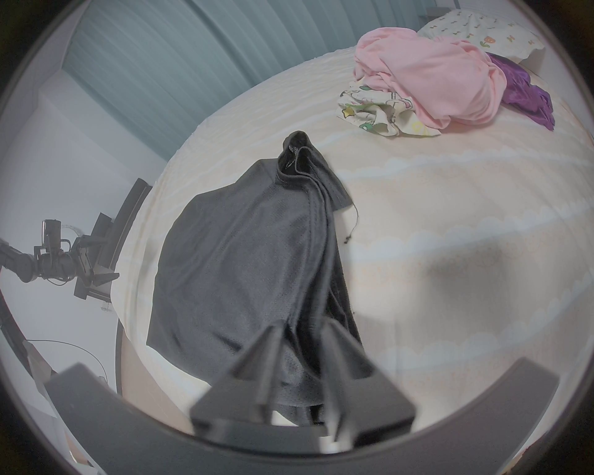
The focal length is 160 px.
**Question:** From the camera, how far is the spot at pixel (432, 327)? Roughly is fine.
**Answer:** The depth of the spot at pixel (432, 327) is 7 cm.

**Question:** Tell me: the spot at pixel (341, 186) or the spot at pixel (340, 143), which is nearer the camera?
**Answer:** Of the spot at pixel (340, 143) and the spot at pixel (341, 186), the one nearer the lens is the spot at pixel (341, 186).

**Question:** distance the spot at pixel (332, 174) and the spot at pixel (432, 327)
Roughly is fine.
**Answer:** The spot at pixel (432, 327) lies at a distance from the spot at pixel (332, 174) of about 16 cm.

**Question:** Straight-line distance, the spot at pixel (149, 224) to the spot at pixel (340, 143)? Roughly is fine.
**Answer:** As the crow flies, the spot at pixel (149, 224) to the spot at pixel (340, 143) is 61 cm.

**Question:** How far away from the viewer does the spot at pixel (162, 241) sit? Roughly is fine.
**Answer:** The spot at pixel (162, 241) has a depth from the camera of 31 cm.

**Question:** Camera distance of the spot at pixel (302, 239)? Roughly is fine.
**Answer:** From the lens, the spot at pixel (302, 239) is about 15 cm away.

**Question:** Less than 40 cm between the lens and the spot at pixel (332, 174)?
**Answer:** yep

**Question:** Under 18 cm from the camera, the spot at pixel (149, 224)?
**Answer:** nope

